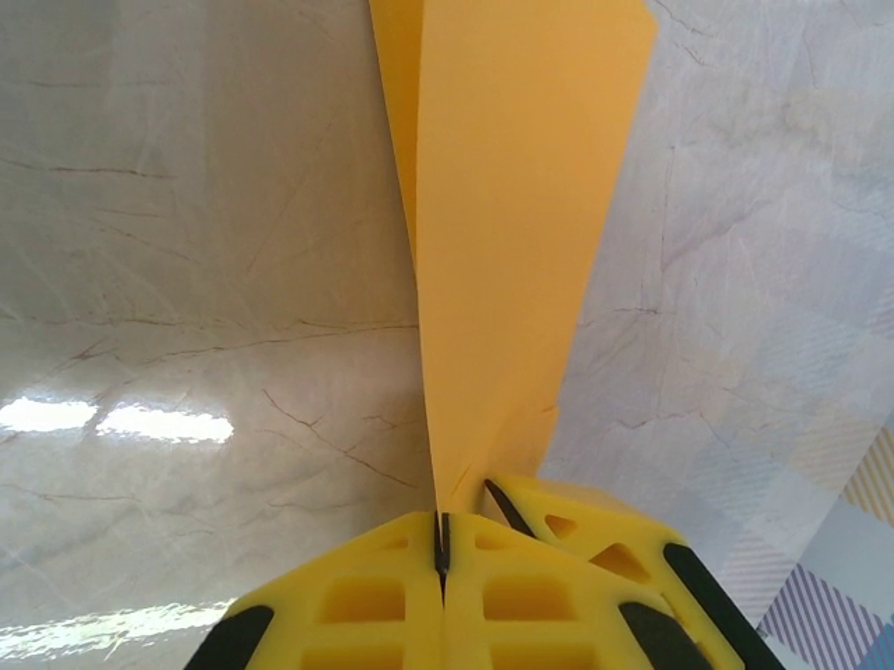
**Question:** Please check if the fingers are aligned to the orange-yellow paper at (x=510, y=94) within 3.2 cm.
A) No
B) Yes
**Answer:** A

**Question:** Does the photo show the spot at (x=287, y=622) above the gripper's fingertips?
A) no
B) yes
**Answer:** A

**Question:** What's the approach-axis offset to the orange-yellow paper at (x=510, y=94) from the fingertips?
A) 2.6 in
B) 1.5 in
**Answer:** A

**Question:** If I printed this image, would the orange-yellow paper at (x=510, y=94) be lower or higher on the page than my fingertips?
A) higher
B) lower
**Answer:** A

